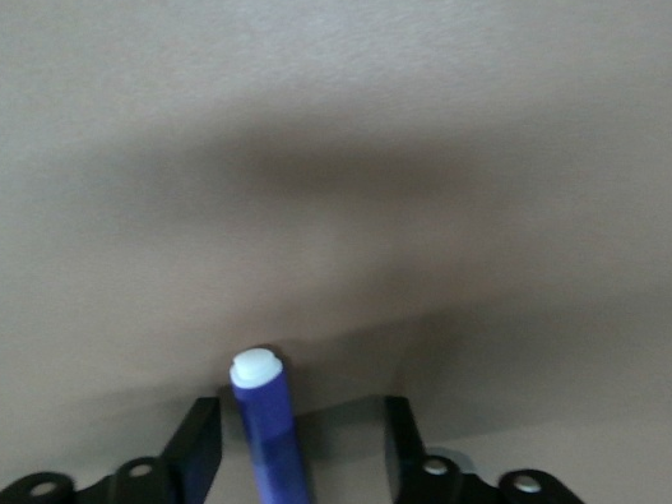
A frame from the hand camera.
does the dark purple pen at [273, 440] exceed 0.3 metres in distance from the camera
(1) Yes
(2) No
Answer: 2
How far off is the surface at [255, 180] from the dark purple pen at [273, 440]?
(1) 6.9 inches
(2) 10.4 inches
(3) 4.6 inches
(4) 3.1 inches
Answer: 4
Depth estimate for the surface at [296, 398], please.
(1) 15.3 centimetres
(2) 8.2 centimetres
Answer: 1
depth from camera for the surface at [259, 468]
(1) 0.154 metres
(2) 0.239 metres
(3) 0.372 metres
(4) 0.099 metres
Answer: 1
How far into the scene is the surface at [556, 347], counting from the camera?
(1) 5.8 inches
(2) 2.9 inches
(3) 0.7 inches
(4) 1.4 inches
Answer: 1
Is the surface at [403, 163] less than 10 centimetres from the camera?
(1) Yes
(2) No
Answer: 2
